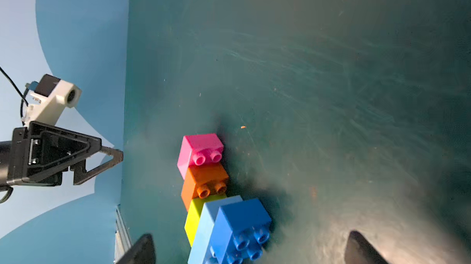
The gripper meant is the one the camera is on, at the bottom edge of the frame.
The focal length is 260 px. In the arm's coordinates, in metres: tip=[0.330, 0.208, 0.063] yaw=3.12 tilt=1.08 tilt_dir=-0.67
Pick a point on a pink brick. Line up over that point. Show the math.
Pink brick: at (200, 150)
Going straight down, the gripper lands at: (348, 233)
Gap right in the image: about -0.117 m
Gap up in the image: about 0.033 m
Image right, in the arm's axes = (cos(yaw), sin(yaw)) = (cos(3.12), sin(3.12)) = (-1.000, 0.022)
Image up, in the arm's axes = (-sin(yaw), cos(yaw)) = (-0.022, -1.000)
Move = gap right * image right + gap up * image up = -0.117 * (-1.000, 0.022) + 0.033 * (-0.022, -1.000) = (0.116, -0.036) m
Goal = tip + move = (0.330, 0.208) + (0.116, -0.036) = (0.446, 0.172) m
Length of the move = sqrt(0.116^2 + (-0.036)^2) = 0.121 m
Lined up already (within 0.02 m)? 0.121 >= 0.02, so no
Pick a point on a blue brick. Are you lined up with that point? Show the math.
Blue brick: at (243, 222)
Going straight down, the gripper lands at: (348, 233)
Gap right in the image: about -0.057 m
Gap up in the image: about -0.006 m, after correcting for the viewing angle (in raw pixels, the point is above the landing spot)
Image right, in the arm's axes = (cos(yaw), sin(yaw)) = (cos(3.12), sin(3.12)) = (-1.000, 0.022)
Image up, in the arm's axes = (-sin(yaw), cos(yaw)) = (-0.022, -1.000)
Move = gap right * image right + gap up * image up = -0.057 * (-1.000, 0.022) + (-0.006) * (-0.022, -1.000) = (0.057, 0.005) m
Goal = tip + move = (0.330, 0.208) + (0.057, 0.005) = (0.387, 0.213) m
Length of the move = sqrt(0.057^2 + 0.005^2) = 0.057 m
Lined up (within 0.02 m)? 0.057 >= 0.02, so no
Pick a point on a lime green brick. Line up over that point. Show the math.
Lime green brick: at (193, 219)
Going straight down, the gripper lands at: (348, 233)
Gap right in the image: about -0.113 m
Gap up in the image: about -0.016 m, after correcting for the viewing angle (in raw pixels, the point is above the landing spot)
Image right, in the arm's axes = (cos(yaw), sin(yaw)) = (cos(3.12), sin(3.12)) = (-1.000, 0.022)
Image up, in the arm's axes = (-sin(yaw), cos(yaw)) = (-0.022, -1.000)
Move = gap right * image right + gap up * image up = -0.113 * (-1.000, 0.022) + (-0.016) * (-0.022, -1.000) = (0.113, 0.014) m
Goal = tip + move = (0.330, 0.208) + (0.113, 0.014) = (0.443, 0.222) m
Length of the move = sqrt(0.113^2 + 0.014^2) = 0.114 m
Lined up already (within 0.02 m)? 0.114 >= 0.02, so no
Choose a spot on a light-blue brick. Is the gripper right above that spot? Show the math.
Light-blue brick: at (204, 240)
Going straight down, the gripper lands at: (348, 233)
Gap right in the image: about -0.092 m
Gap up in the image: about -0.024 m
Image right, in the arm's axes = (cos(yaw), sin(yaw)) = (cos(3.12), sin(3.12)) = (-1.000, 0.022)
Image up, in the arm's axes = (-sin(yaw), cos(yaw)) = (-0.022, -1.000)
Move = gap right * image right + gap up * image up = -0.092 * (-1.000, 0.022) + (-0.024) * (-0.022, -1.000) = (0.093, 0.022) m
Goal = tip + move = (0.330, 0.208) + (0.093, 0.022) = (0.423, 0.230) m
Length of the move = sqrt(0.093^2 + 0.022^2) = 0.096 m
Lined up (within 0.02 m)? 0.096 >= 0.02, so no
